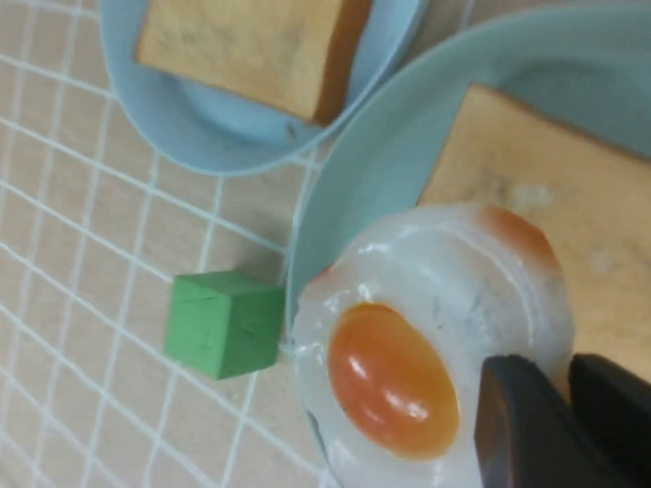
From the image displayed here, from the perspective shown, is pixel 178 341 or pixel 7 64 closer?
pixel 178 341

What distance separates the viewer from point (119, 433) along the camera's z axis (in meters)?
0.333

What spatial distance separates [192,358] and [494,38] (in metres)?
0.163

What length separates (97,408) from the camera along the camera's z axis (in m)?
0.346

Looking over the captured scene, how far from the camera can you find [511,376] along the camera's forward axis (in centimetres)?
9.6

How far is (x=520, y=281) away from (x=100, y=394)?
0.294 meters

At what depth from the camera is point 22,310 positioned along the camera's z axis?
0.395m

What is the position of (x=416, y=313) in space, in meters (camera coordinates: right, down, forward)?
(0.018, 0.014, 0.123)

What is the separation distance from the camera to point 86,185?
352mm

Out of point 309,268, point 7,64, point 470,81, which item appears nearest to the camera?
point 470,81

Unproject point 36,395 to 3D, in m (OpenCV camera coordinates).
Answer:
(-0.184, 0.097, 0.385)

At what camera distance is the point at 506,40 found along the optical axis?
195 millimetres

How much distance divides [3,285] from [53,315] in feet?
0.211

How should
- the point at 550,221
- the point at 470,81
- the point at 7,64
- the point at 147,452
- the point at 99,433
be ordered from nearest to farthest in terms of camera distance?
the point at 550,221 < the point at 470,81 < the point at 147,452 < the point at 99,433 < the point at 7,64

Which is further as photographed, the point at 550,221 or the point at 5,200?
the point at 5,200

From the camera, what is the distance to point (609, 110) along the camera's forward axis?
0.189 meters

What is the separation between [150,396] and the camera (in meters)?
0.319

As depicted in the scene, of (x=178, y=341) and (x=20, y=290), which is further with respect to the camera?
(x=20, y=290)

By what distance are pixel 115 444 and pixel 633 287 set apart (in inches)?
10.94

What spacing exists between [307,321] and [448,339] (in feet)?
0.128

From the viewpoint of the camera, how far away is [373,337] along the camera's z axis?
128mm

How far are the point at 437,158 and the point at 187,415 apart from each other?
18.2cm

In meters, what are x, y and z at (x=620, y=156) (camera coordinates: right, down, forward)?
(0.081, -0.024, 0.173)
